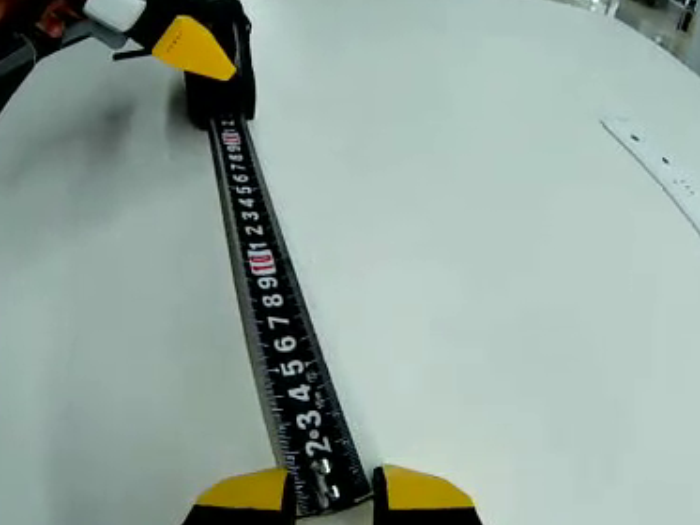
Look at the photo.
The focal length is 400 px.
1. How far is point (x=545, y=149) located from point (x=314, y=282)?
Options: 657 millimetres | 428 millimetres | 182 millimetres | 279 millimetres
182 millimetres
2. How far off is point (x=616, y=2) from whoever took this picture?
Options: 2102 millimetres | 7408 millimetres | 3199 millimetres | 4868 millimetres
3199 millimetres
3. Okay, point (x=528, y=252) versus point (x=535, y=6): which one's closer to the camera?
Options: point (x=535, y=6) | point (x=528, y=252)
point (x=528, y=252)
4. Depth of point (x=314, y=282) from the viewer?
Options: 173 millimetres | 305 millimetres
173 millimetres
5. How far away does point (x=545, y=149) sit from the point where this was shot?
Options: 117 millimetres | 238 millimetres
238 millimetres
